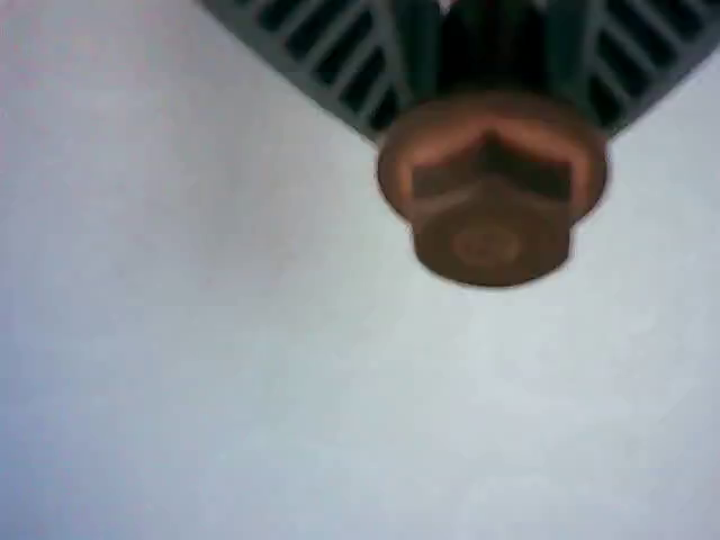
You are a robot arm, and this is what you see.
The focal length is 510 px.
So is the point at x=69, y=199 further from the camera than 100 mm, would you say?
(A) Yes
(B) No
(A) Yes
So is the point at x=375, y=411 further from the camera than 110 mm, would you say?
(A) Yes
(B) No
(A) Yes
So is the point at x=267, y=423 further from the camera than 200 mm, would you say?
(A) No
(B) Yes
(B) Yes
So is the point at x=66, y=452 further from the camera than 100 mm, would you say?
(A) No
(B) Yes
(B) Yes
So is the point at x=271, y=416 further from the camera than 500 mm, would you say?
(A) Yes
(B) No
(B) No
So is the point at x=54, y=240 further from the camera than 100 mm, would you say?
(A) No
(B) Yes
(B) Yes
